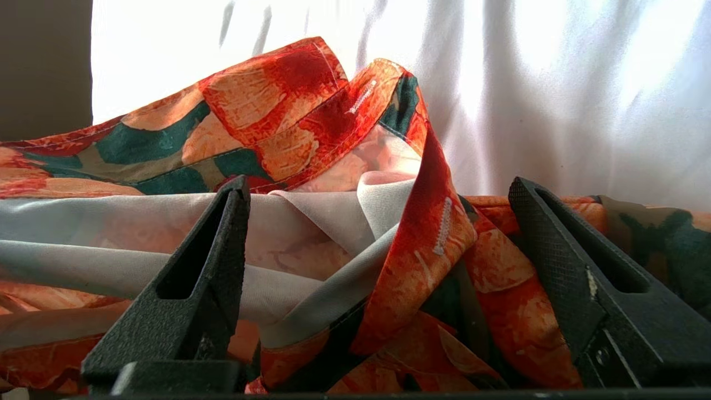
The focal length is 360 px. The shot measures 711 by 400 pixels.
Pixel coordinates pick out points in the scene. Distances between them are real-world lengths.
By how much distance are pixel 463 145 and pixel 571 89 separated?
5.3 centimetres

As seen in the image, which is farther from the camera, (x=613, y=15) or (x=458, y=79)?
(x=458, y=79)

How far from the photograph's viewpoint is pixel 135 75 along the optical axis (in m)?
0.50

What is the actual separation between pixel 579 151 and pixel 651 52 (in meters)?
0.04

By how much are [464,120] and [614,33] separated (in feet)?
0.22

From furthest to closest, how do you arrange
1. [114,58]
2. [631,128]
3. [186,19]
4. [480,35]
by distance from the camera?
1. [114,58]
2. [186,19]
3. [480,35]
4. [631,128]

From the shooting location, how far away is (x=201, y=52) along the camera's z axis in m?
0.37

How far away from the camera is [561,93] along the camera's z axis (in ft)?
0.49

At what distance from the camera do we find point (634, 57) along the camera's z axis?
0.13m

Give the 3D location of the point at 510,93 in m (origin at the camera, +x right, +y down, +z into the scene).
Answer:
(0.071, -0.049, 0.164)

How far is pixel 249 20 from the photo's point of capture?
0.31 meters

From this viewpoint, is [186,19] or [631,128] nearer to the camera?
[631,128]

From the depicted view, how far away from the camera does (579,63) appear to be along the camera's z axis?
5.67 inches

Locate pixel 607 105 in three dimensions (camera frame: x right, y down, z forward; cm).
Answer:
(9.9, -3.7, 13.9)

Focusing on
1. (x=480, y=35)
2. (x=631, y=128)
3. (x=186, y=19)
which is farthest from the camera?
(x=186, y=19)

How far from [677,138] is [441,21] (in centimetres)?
11.6

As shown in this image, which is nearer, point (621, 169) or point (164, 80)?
point (621, 169)

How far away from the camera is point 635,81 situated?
132 millimetres

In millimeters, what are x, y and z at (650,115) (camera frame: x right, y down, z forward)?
(109, -31, 130)

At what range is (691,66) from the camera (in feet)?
0.40

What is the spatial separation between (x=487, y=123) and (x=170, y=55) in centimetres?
40.2

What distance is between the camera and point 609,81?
0.14 metres
